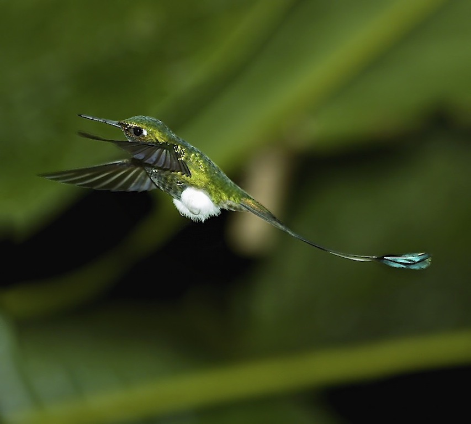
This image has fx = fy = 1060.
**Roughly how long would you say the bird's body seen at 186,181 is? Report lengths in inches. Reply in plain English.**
It's 4.3 in long.

